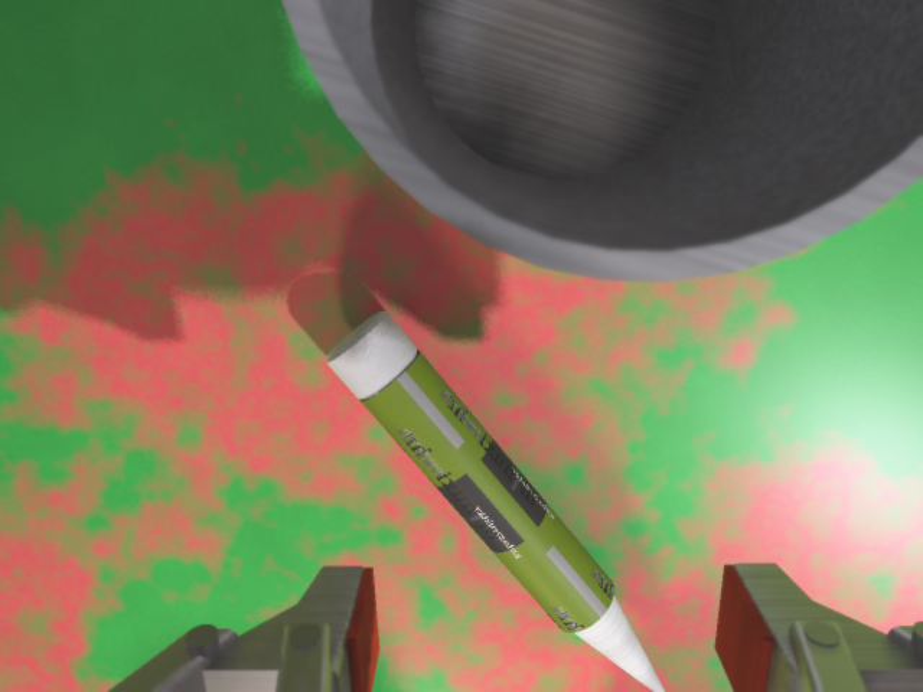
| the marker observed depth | 16.6cm. |
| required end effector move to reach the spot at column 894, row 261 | Right 8.7cm, up 4.8cm, forward 6.5cm. |
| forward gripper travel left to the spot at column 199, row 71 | 6.9cm. |
